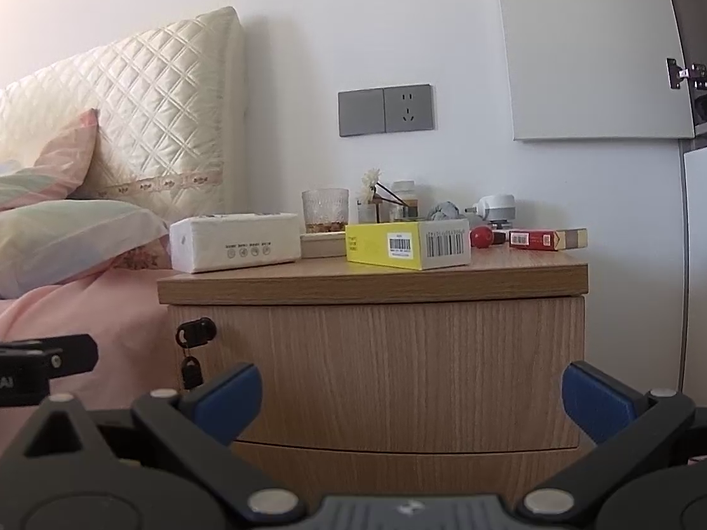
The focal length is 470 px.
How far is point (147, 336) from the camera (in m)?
0.492
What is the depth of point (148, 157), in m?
0.734
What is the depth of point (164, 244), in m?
0.598
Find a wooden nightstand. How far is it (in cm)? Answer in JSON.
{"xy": [403, 380], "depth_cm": 39.8}
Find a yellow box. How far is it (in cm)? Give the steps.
Location: (413, 245)
Endpoints: (407, 221), (409, 268)
Size in the image = √((409 - 407)² + (268 - 221)²) = 47 px
Actual size ≈ 3.9 cm
Distance = focal length · actual size / size in the image = 470 · 3.9 / 47 = 39.0 cm
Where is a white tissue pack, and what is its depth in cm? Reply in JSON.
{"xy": [240, 240], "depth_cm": 48.6}
